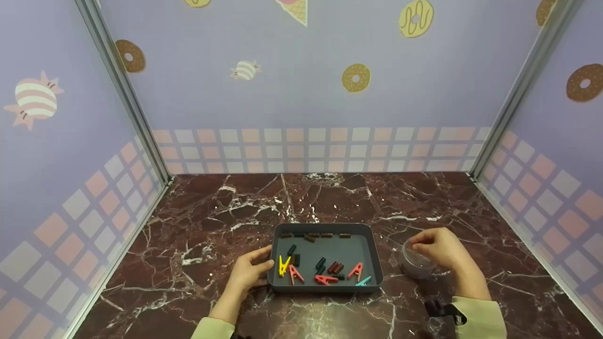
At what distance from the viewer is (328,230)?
72.2 cm

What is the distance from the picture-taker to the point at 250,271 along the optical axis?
540 mm

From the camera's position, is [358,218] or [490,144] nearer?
[358,218]

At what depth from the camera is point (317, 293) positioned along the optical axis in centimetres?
58.6

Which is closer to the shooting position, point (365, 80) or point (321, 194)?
point (365, 80)

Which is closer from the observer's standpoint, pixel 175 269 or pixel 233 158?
pixel 175 269

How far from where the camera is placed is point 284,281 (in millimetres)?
604

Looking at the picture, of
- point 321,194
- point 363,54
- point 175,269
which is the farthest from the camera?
point 321,194

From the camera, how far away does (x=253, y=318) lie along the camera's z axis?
1.781ft

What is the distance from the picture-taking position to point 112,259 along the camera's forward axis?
71.6 centimetres

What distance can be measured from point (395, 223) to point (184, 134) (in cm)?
76.9

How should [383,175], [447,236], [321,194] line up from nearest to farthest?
[447,236]
[321,194]
[383,175]

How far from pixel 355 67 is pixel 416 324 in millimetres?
687

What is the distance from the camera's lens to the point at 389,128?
870 mm

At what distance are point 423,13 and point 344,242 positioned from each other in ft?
2.15

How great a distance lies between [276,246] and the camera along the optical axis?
26.98 inches

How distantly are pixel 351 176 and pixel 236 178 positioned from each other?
1.424ft

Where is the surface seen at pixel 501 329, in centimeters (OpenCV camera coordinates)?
(33.9, 26.6, 42.3)

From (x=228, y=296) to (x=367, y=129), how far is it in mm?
659

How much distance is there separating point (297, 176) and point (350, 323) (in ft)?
1.73

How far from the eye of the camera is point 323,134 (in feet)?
2.87

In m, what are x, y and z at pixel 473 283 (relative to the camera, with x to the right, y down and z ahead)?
(0.310, 0.200, 0.452)

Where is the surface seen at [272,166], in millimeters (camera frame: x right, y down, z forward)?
(-122, -32, 958)
